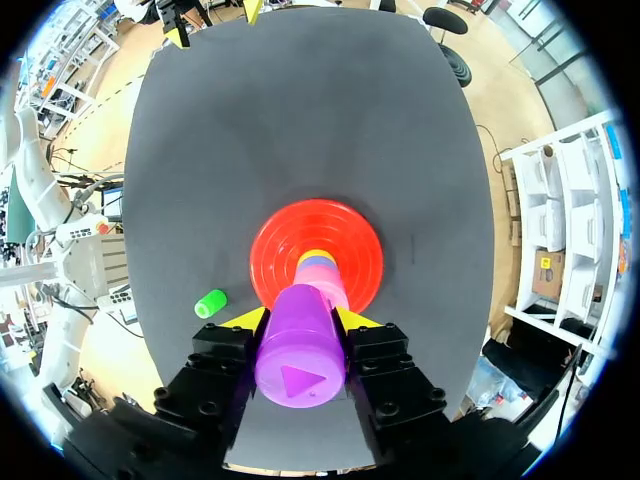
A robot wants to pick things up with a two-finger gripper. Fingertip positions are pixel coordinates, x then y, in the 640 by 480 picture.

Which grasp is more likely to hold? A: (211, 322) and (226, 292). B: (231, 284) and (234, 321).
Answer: A

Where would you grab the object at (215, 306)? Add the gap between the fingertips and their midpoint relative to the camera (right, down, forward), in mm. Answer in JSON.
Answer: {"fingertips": [[203, 288], [223, 316]], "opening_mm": 46, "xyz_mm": [-130, 95, 259]}

